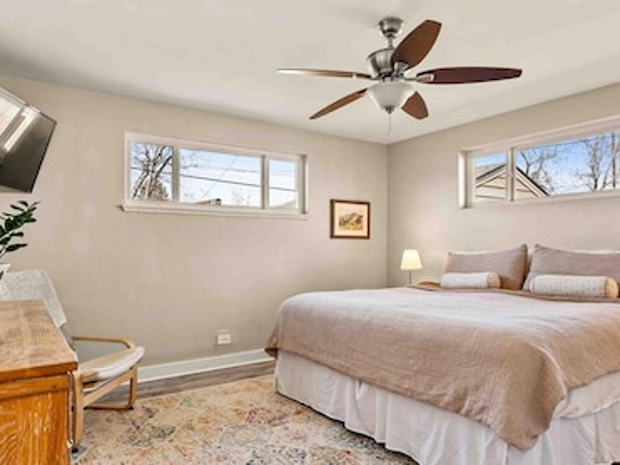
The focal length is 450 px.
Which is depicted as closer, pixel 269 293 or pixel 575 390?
pixel 575 390

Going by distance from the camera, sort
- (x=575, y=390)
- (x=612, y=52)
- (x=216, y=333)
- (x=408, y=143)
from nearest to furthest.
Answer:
1. (x=575, y=390)
2. (x=612, y=52)
3. (x=216, y=333)
4. (x=408, y=143)

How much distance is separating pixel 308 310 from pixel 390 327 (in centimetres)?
76

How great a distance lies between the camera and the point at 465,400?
6.73 ft

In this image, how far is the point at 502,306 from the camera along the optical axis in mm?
2895

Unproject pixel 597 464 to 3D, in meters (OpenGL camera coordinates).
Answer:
(1.47, -1.19, -2.28)

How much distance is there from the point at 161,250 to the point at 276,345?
1.42m

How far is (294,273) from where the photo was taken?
4.78m

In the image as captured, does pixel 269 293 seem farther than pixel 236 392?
Yes

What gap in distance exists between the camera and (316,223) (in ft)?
16.3

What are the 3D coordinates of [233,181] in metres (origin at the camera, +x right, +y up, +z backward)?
(-0.78, 0.50, -4.48)

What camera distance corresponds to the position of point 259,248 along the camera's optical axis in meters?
4.53

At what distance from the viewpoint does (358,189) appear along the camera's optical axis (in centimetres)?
535

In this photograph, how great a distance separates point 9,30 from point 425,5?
2436 mm

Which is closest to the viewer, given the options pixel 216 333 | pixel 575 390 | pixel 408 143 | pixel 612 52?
pixel 575 390

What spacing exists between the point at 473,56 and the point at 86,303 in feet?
11.3

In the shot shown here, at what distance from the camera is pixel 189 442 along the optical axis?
99.7 inches

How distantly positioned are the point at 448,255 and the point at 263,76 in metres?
2.47

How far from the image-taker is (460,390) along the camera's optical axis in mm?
2080

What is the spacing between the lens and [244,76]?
341 centimetres

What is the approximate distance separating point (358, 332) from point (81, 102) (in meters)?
2.86

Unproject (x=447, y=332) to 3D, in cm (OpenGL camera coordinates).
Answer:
(69, -51, -225)

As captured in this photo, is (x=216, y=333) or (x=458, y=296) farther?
(x=216, y=333)
